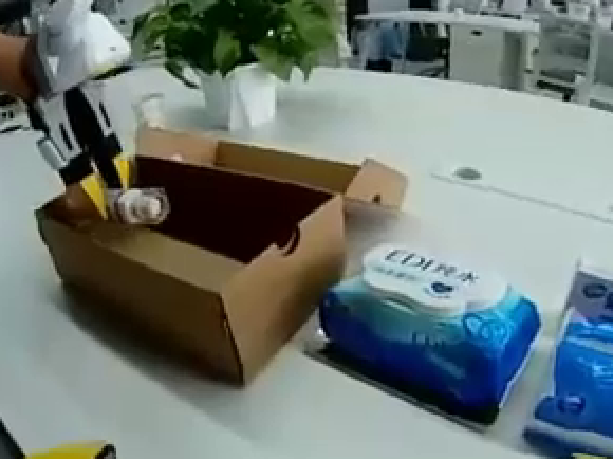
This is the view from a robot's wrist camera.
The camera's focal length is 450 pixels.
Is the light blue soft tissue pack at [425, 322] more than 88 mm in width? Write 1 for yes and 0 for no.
1
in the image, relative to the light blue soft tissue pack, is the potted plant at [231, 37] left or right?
Left
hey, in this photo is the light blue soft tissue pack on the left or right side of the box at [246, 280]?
Right
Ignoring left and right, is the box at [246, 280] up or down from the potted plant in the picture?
Down
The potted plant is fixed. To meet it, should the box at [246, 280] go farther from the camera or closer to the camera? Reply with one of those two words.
Farther
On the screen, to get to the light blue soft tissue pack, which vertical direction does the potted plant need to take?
Down
